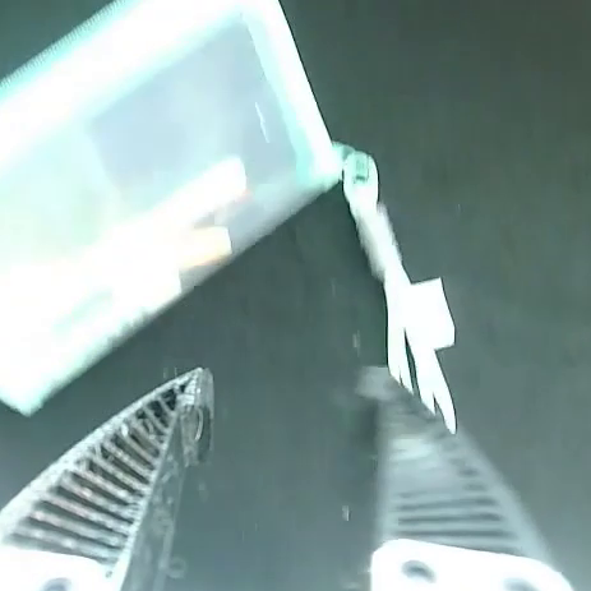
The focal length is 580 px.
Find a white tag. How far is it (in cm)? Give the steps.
Pixel: (429, 312)
Edge pixels: (418, 282), (437, 349)
Size in the image = √((437 - 418)² + (349 - 282)²) = 70 px
Real size ≈ 4.0 cm
Depth = focal length × real size / size in the image = 580 × 4.0 / 70 = 33.1 cm
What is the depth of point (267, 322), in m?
0.347
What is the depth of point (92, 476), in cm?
9.7
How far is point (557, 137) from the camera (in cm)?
35.0
